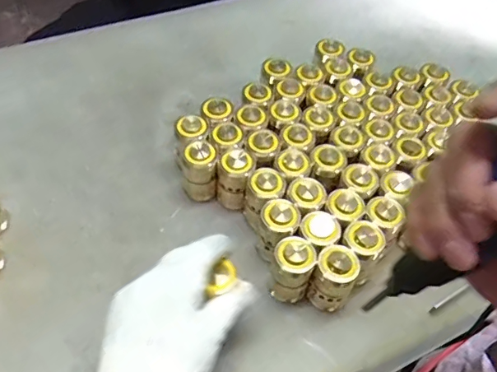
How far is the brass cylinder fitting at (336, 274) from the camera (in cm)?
44.1
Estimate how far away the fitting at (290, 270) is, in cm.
44.3
